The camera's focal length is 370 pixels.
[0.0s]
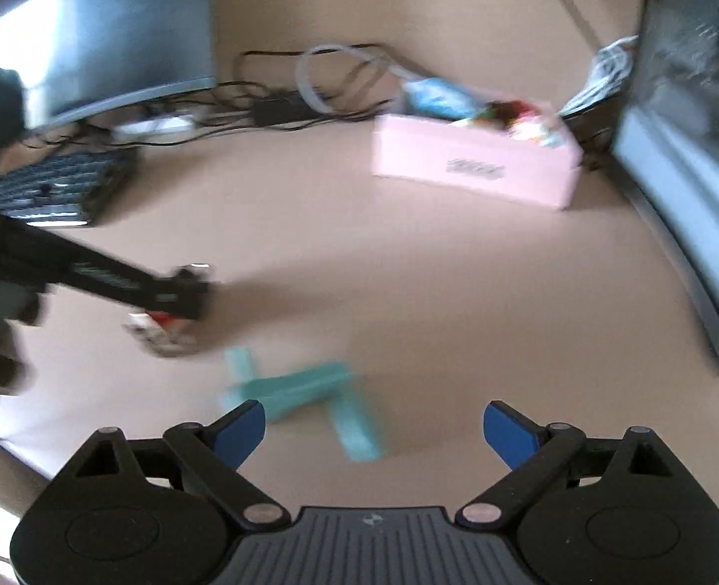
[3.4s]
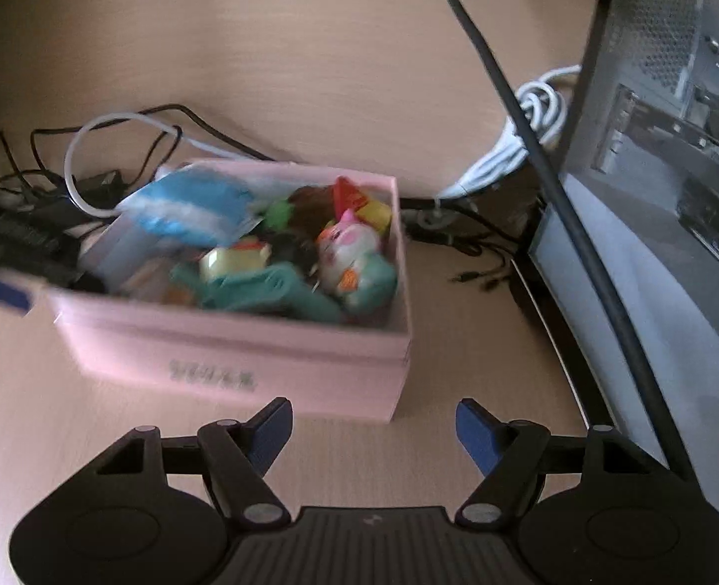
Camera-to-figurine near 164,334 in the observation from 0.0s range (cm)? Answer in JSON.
{"answer_cm": 22.5}
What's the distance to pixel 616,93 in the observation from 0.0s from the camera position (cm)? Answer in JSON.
{"answer_cm": 38.4}
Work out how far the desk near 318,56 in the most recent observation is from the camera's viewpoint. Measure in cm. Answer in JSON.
{"answer_cm": 27.6}
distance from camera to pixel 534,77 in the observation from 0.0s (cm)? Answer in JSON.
{"answer_cm": 43.5}
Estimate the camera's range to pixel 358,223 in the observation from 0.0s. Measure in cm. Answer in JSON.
{"answer_cm": 34.0}
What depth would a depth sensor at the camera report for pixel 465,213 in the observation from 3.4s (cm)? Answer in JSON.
{"answer_cm": 35.3}
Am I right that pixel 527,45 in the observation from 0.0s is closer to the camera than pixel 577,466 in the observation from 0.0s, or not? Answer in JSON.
{"answer": false}
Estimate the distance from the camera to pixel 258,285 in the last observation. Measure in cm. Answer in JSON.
{"answer_cm": 19.1}
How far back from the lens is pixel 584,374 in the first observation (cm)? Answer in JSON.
{"answer_cm": 22.7}
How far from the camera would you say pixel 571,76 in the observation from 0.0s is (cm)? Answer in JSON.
{"answer_cm": 41.6}
